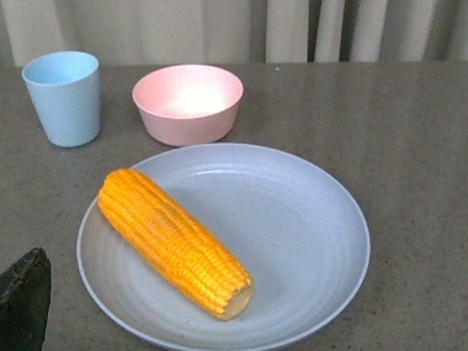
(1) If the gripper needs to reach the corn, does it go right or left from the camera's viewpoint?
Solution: left
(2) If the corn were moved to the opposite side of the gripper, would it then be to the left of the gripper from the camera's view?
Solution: no
